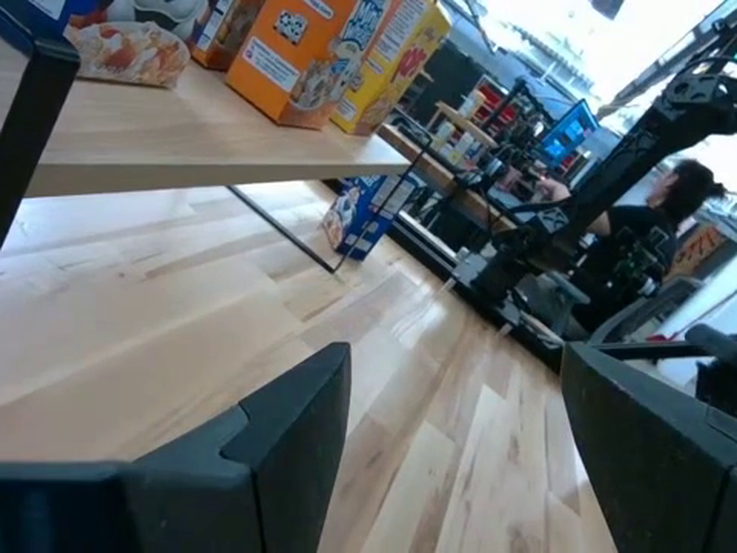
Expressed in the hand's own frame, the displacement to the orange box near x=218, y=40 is 12.7 cm left, 8.9 cm up and 22.1 cm forward.
